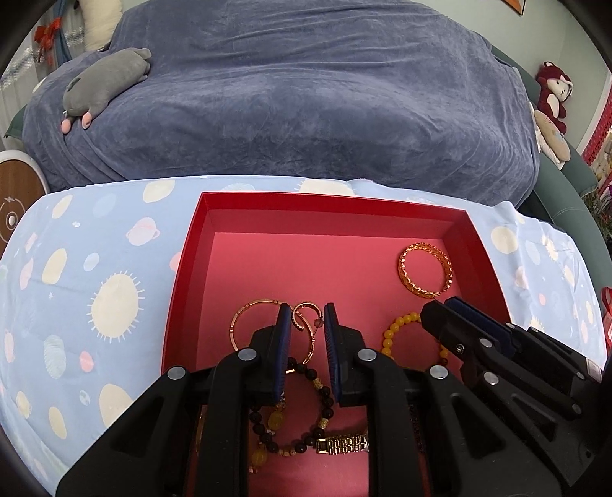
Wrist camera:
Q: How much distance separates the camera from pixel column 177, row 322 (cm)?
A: 12.0 cm
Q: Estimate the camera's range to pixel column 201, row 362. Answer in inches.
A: 5.6 in
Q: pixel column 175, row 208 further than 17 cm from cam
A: Yes
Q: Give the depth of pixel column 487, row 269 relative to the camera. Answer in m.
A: 0.161 m
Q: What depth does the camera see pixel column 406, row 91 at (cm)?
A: 68.0 cm
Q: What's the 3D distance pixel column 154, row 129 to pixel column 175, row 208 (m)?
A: 0.515 m
